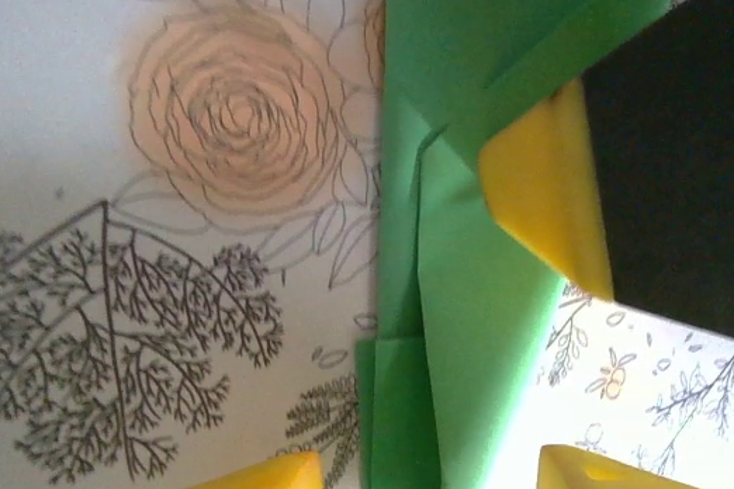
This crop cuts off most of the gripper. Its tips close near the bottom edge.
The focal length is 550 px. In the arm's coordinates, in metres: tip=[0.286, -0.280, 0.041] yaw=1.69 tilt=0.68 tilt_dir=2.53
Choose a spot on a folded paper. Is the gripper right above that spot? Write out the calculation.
Folded paper: at (438, 359)
Going straight down, the gripper lands at: (377, 443)
Gap right in the image ≈ 0.013 m
Gap up in the image ≈ 0.017 m
Image right, in the arm's axes = (cos(yaw), sin(yaw)) = (cos(1.69), sin(1.69)) = (-0.119, 0.993)
Image up, in the arm's axes = (-sin(yaw), cos(yaw)) = (-0.993, -0.119)
Move = gap right · image right + gap up · image up = 0.013 · (-0.119, 0.993) + 0.017 · (-0.993, -0.119) = (-0.018, 0.011) m
Target = tip + move = (0.286, -0.280) + (-0.018, 0.011) = (0.268, -0.269) m
Length of the move = √((-0.018)² + 0.011²) = 0.021 m
Lined up (within 0.02 m)? 0.021 ≥ 0.02, so no
